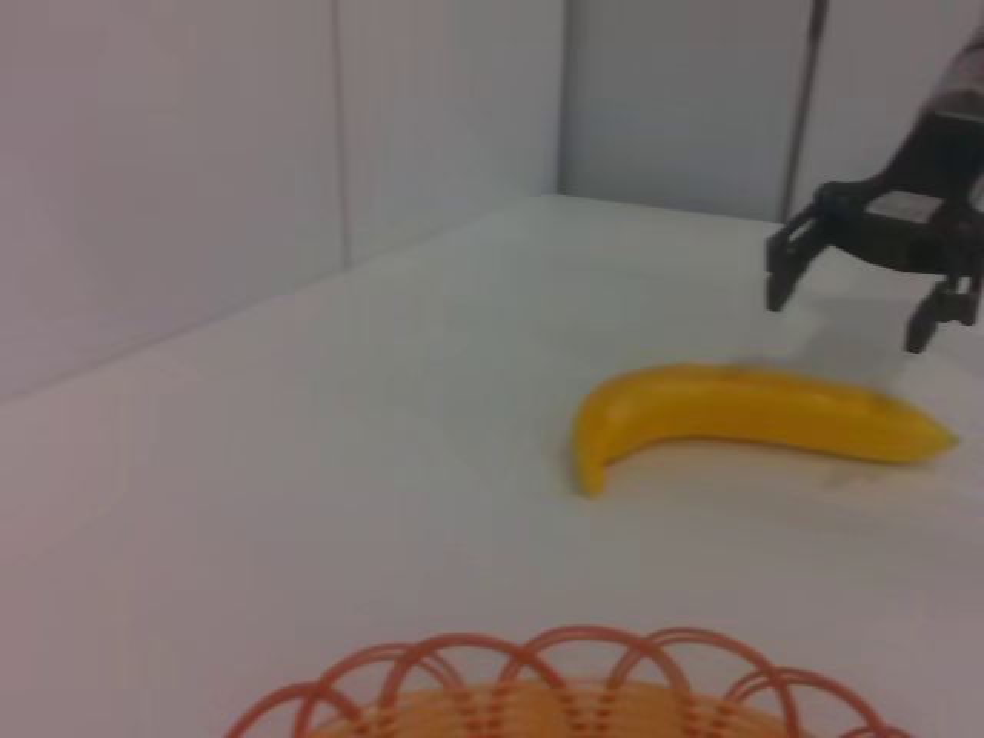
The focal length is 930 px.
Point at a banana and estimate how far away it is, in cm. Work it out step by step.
Pixel: (684, 400)
Edge pixels: (573, 436), (902, 402)
Size in the image = √((902 − 573)² + (436 − 402)²) = 331 px
True size ≈ 17.6 cm
Depth = focal length × true size / size in the image = 930 × 17.6 / 331 = 49.5 cm
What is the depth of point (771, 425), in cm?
49.6
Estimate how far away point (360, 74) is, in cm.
76.3
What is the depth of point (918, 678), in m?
0.345
